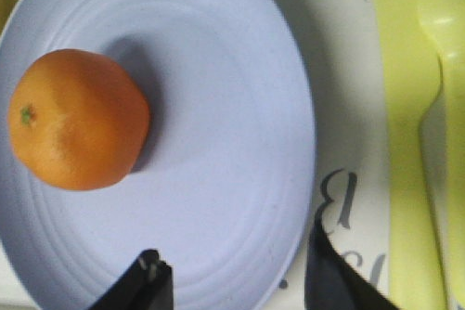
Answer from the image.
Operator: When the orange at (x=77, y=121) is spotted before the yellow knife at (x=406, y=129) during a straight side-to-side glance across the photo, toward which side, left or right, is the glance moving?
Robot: right
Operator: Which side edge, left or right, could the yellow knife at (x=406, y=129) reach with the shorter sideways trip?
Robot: right
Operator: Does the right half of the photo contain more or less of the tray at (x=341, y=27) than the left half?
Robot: more
